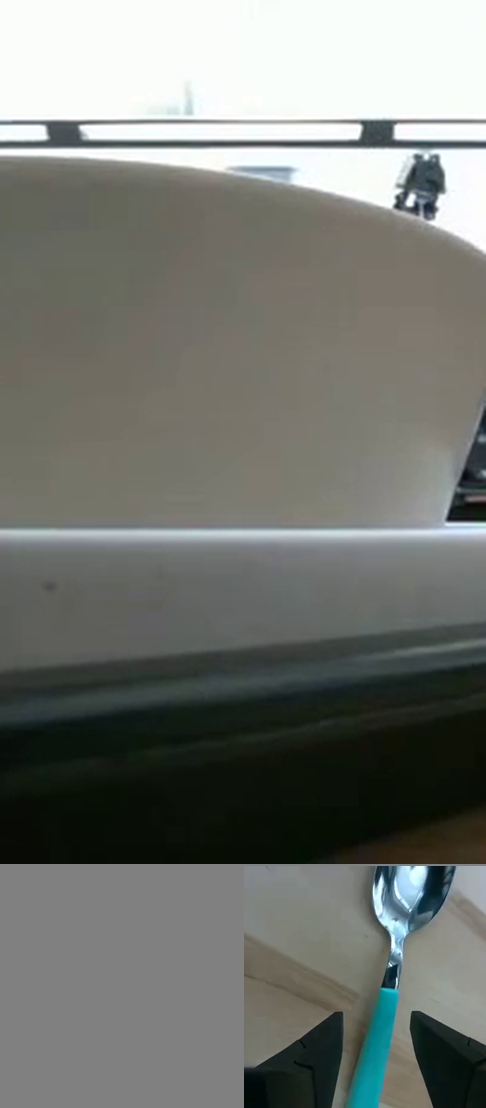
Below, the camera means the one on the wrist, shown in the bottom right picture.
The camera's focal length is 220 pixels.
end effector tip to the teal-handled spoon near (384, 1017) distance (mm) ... 8
